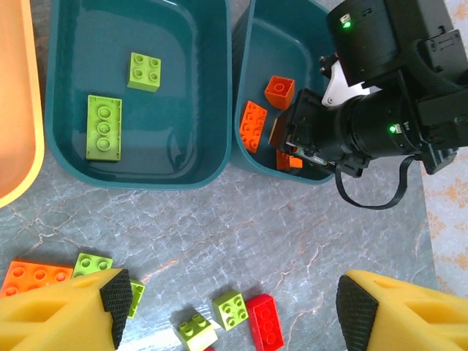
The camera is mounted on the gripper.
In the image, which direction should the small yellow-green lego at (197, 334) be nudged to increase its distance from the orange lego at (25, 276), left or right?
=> right
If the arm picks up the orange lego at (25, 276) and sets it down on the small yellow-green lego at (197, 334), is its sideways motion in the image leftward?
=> no
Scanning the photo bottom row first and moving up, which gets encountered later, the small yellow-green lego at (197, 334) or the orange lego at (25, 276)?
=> the orange lego
